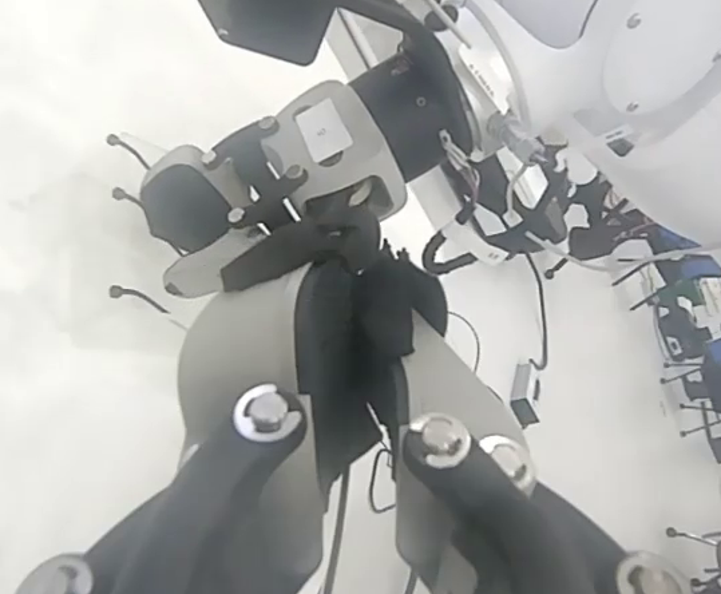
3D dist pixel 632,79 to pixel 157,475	28.6 centimeters.
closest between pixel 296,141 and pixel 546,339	Pixel 296,141.
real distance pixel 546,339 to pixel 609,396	73.7 centimeters.
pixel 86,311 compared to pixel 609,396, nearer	Pixel 86,311.
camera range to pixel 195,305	34.9 centimeters.
